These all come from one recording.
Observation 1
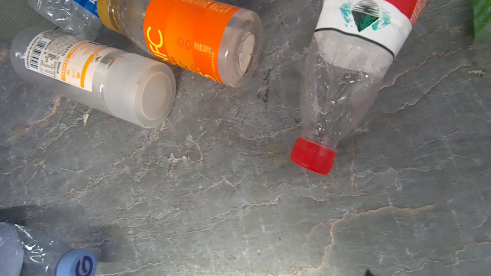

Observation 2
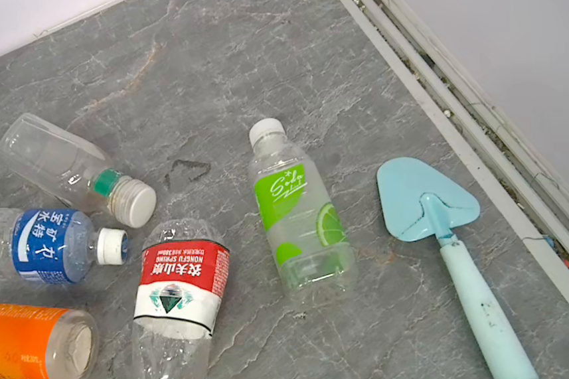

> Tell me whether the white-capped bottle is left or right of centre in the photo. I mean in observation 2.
left
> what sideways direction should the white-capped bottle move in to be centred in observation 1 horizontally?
right
